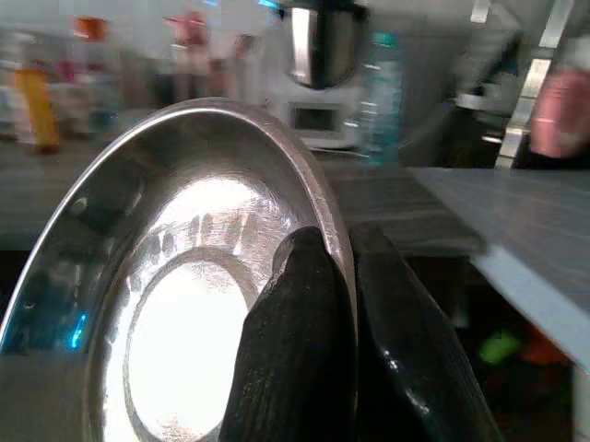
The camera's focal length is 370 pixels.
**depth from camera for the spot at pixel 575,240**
0.410m.

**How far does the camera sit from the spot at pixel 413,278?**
0.070m.

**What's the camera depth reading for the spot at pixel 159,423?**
0.139m.

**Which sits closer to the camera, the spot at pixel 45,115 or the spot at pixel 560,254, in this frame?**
The spot at pixel 560,254.

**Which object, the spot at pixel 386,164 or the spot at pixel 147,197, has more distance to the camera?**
The spot at pixel 386,164.

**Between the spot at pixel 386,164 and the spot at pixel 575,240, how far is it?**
0.335m.

